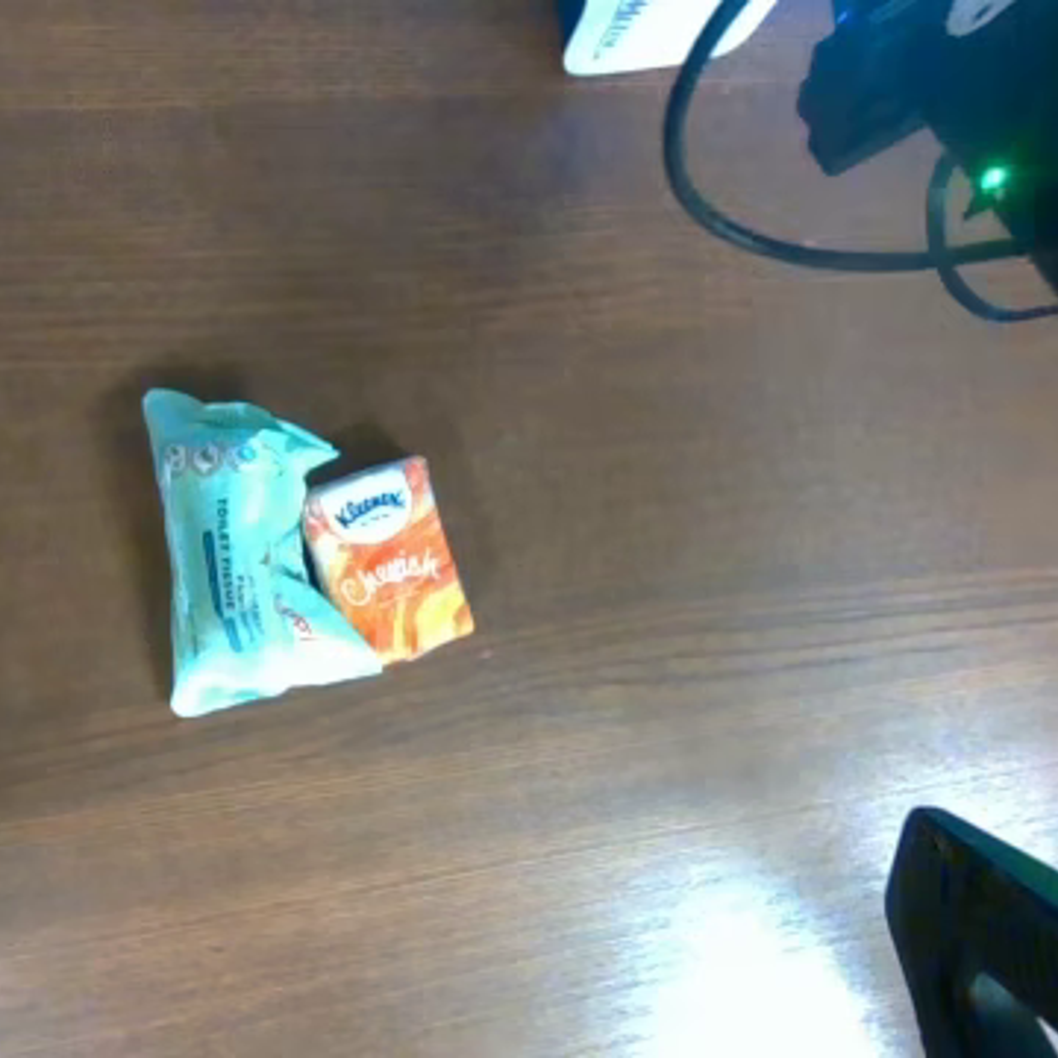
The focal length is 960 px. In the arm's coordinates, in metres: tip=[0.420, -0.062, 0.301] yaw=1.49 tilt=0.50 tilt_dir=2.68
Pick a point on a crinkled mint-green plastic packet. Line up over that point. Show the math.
Crinkled mint-green plastic packet: at (263, 636)
Spot straight below the gripper: (280, 623)
Offset right in the picture ≈ -0.007 m
Offset up in the picture ≈ -0.005 m
Picture right, in the arm's axes = (cos(yaw), sin(yaw)) = (cos(1.49), sin(1.49)) = (0.081, 0.997)
Picture up, in the arm's axes = (-sin(yaw), cos(yaw)) = (-0.997, 0.081)
Move = offset right × picture right + offset up × picture up = -0.007 × (0.081, 0.997) + (-0.005) × (-0.997, 0.081) = (0.004, -0.007) m
Goal = tip + move = (0.420, -0.062) + (0.004, -0.007) = (0.424, -0.069) m
Distance to move = √(0.004² + (-0.007)²) = 0.008 m
Lined up before the move (within 0.02 m)? 0.008 < 0.02, so yes
